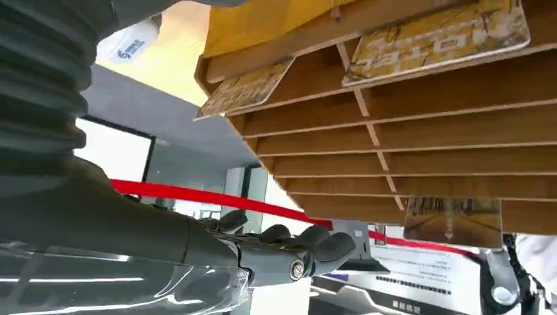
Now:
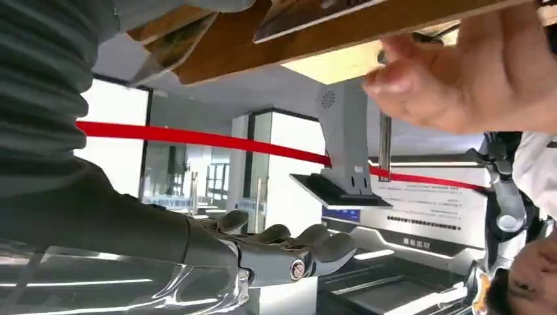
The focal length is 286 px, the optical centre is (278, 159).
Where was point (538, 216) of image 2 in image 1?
[529, 289]
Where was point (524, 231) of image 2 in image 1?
[518, 305]
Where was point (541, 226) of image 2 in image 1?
[533, 300]
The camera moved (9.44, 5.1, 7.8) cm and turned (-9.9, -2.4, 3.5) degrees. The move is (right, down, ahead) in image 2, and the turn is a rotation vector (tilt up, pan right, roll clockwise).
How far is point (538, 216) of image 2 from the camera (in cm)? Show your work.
Same point in image 1: (529, 289)
Lens distortion: small
With the camera's turn undone = (529, 289) rotated by (9.9, 2.4, -3.5) degrees = (542, 222)
Disparity in y = 222 - 216 = 6 px, too small to triangulate
Estimated depth ≈ 147.1 cm
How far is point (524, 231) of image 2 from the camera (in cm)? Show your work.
Same point in image 1: (518, 305)
Lens distortion: small
With the camera's turn undone = (518, 305) rotated by (9.9, 2.4, -3.5) degrees = (529, 237)
Disparity in y = 237 - 231 = 6 px, too small to triangulate
Estimated depth ≈ 139.4 cm
